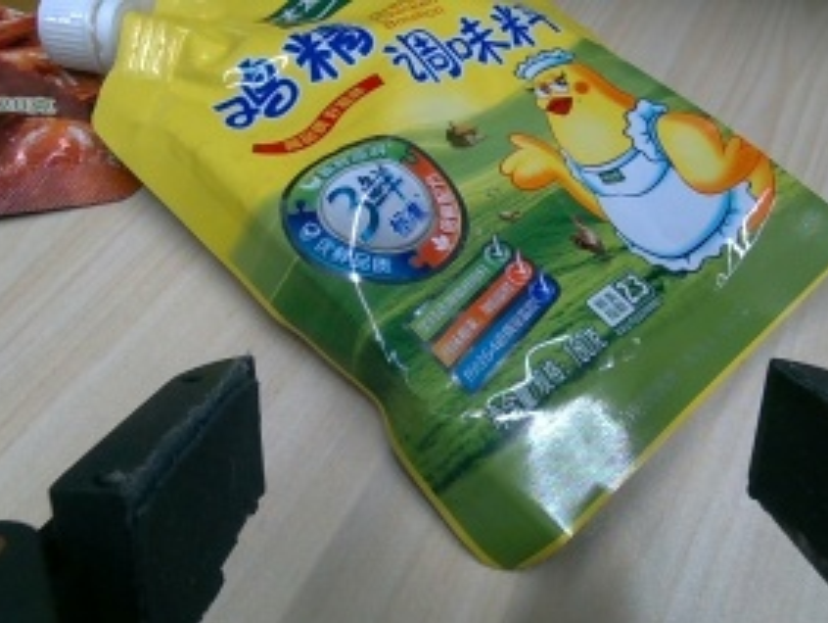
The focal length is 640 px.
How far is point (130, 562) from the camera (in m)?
0.062
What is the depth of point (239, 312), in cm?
15.0
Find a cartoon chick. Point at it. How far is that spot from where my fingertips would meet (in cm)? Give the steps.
Where the fingertips would meet: at (506, 395), depth: about 11.4 cm
Cartoon chick: at (679, 183), depth: about 16.2 cm
Ahead = object depth - fingertip depth = 16.2 - 11.4 = 4.8 cm
Right of the fingertips: about 4.8 cm
Down from the fingertips: about -5.1 cm
Total distance = sqrt(ahead^2 + right^2 + down^2) = sqrt(4.8^2 + 4.8^2 + (-5.1)^2) = 8.5 cm
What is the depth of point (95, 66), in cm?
18.0
